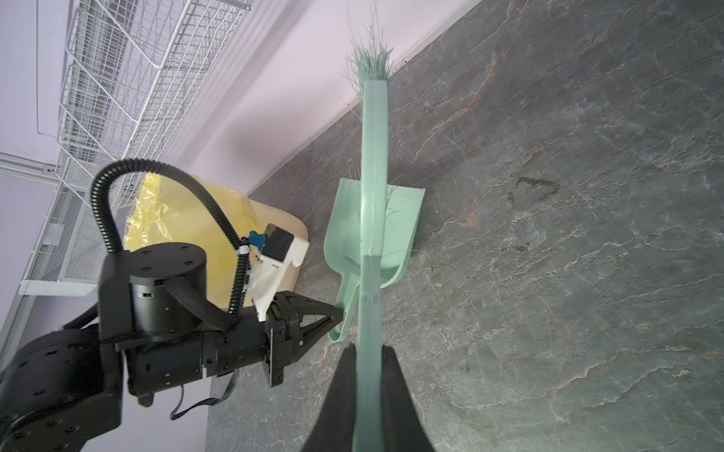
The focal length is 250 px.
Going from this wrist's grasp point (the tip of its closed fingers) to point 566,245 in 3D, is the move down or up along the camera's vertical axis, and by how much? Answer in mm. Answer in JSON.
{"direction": "up", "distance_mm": 24}

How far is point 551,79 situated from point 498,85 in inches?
2.30

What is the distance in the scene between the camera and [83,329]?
0.701ft

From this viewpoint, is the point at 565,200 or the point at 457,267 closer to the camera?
the point at 565,200

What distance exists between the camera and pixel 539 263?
267 mm

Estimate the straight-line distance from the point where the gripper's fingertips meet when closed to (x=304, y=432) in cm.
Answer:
46.5

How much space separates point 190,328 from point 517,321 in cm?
32.1

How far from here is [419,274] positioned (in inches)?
13.99

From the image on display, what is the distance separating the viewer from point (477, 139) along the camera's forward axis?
1.119 feet

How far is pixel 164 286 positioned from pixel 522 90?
423 mm

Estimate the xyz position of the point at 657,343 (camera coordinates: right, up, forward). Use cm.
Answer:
(23.5, -9.6, 20.5)

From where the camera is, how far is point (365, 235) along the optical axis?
10.3cm

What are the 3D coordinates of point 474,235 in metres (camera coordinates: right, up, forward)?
(0.135, -0.021, 0.318)

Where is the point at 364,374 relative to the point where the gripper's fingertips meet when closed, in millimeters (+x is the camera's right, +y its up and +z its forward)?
(0, 5, -16)

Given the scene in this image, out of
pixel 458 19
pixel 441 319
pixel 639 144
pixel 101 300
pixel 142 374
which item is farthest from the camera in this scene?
pixel 458 19

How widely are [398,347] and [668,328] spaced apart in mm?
263

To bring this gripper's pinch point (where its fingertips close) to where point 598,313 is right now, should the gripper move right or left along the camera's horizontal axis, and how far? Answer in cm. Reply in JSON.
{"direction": "right", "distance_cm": 21.2}

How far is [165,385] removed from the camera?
223 millimetres

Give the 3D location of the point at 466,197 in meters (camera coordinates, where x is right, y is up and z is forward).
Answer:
(0.131, 0.026, 0.334)

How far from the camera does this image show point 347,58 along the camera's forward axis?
484 millimetres

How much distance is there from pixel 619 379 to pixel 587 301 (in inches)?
2.37

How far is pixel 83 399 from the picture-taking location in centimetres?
19.0

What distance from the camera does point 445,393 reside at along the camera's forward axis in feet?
0.988

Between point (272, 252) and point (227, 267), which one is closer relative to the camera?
point (272, 252)

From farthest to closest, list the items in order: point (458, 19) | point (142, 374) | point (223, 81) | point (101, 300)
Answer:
point (223, 81)
point (458, 19)
point (142, 374)
point (101, 300)

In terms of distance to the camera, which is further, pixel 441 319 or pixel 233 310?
pixel 441 319

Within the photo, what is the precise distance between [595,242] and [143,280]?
1.300 ft
